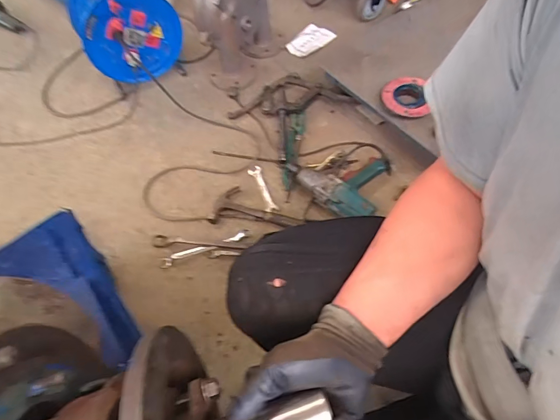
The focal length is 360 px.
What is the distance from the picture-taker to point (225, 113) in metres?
1.21

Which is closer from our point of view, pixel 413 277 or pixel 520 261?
pixel 520 261

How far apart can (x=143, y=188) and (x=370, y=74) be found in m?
0.80

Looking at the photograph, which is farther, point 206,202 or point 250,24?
point 250,24

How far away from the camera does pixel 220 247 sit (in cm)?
95.7

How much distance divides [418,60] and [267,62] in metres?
0.53

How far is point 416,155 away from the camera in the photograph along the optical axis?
42.52 inches

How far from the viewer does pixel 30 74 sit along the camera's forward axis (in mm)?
1372

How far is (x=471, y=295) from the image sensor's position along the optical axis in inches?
16.79

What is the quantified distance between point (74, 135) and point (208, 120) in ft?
1.45

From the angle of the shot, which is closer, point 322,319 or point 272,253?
point 322,319

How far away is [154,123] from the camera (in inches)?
47.69

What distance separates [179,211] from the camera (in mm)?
1036

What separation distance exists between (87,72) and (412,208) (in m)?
1.39

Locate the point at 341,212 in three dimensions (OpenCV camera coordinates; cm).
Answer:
(16.2, 0.7, 95.3)

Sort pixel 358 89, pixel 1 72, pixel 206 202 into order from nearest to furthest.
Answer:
1. pixel 206 202
2. pixel 358 89
3. pixel 1 72

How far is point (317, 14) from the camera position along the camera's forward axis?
150.3 centimetres

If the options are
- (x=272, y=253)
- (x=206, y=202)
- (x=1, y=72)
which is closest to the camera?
(x=272, y=253)

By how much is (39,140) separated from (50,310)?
102.0cm

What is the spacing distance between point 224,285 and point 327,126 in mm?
601

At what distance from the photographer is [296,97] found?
1198mm

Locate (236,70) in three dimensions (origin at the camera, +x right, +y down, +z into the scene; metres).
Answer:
(-0.152, -0.489, 1.282)

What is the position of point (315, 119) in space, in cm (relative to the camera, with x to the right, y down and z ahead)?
(11.5, -29.5, 118.3)
